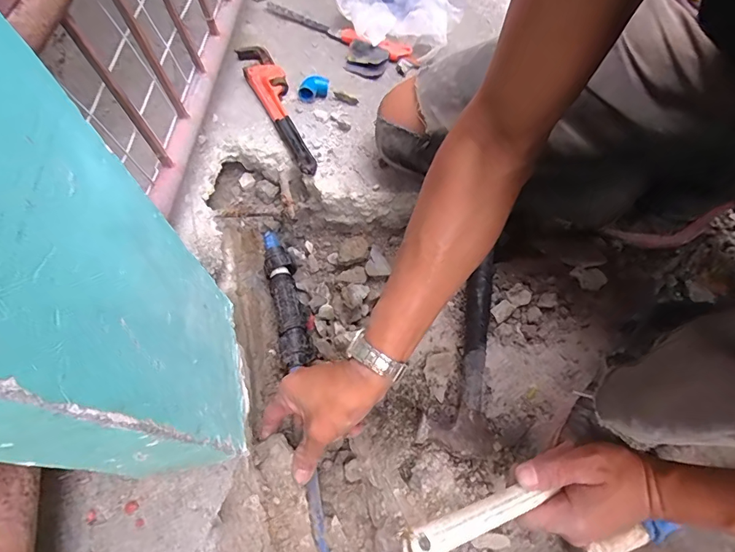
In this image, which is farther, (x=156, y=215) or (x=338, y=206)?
(x=338, y=206)

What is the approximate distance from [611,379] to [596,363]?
18.2 cm

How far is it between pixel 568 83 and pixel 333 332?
0.412 metres

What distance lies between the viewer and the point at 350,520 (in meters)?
0.462

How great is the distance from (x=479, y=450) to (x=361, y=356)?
0.539ft

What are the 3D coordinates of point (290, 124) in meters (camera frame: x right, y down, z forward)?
(-0.112, -0.220, 0.625)

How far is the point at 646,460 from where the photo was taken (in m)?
0.370

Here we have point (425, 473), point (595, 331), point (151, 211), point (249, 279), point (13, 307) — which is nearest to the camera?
point (13, 307)

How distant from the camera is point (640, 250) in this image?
0.612 metres

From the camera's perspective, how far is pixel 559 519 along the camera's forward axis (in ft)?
1.176

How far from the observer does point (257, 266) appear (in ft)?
2.064

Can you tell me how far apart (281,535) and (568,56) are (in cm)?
46.4

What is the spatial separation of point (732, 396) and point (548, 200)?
0.408 meters

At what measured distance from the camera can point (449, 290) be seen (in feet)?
1.322

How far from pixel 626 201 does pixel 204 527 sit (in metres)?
0.604

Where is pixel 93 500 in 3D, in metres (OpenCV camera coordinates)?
(-0.210, 0.171, 0.329)

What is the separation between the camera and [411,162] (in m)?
0.543

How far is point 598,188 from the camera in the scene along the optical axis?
1.837ft

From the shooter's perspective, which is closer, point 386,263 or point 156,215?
point 156,215

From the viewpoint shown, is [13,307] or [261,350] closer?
[13,307]

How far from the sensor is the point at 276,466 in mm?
430

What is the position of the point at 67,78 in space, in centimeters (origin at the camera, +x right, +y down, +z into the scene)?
(-40.0, -26.3, 57.4)

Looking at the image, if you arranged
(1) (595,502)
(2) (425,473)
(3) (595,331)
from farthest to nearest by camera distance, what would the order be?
(3) (595,331)
(2) (425,473)
(1) (595,502)
